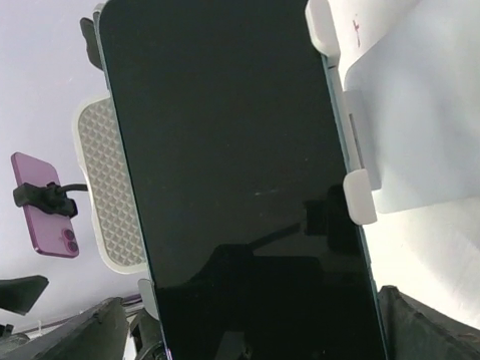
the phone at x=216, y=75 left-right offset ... Left 0.010 m.
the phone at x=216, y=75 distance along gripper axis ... 0.046 m.
